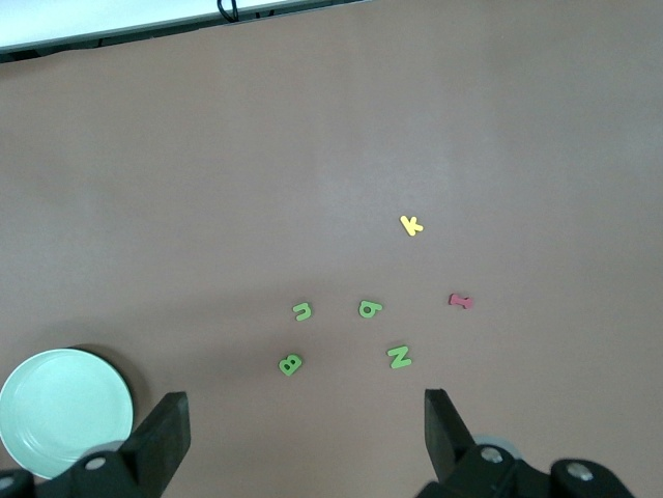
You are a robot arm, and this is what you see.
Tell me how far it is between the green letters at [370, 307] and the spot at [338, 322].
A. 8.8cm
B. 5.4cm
B

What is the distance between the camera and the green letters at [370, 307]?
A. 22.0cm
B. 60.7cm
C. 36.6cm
B

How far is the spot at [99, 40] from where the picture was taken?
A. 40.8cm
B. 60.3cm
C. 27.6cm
B

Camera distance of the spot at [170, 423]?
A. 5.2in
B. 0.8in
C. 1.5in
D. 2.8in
A

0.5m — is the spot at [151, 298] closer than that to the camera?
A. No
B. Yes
A

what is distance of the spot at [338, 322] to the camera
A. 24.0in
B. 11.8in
A

